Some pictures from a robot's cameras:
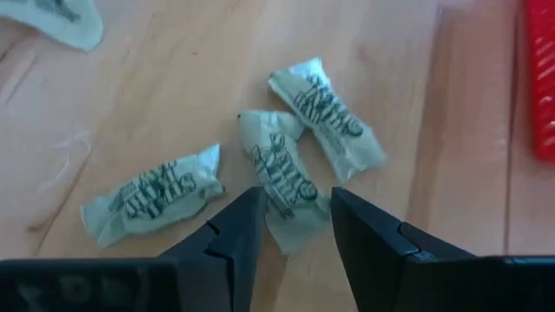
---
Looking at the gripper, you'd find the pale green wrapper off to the left in this shot.
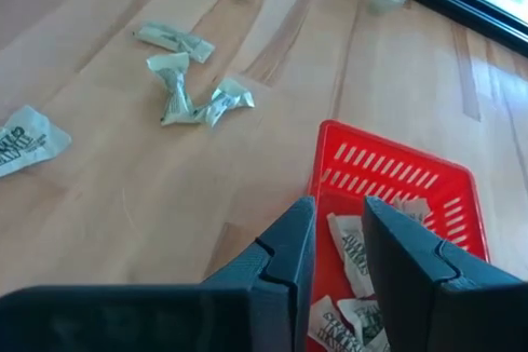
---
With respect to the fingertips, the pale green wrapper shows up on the left side of the frame.
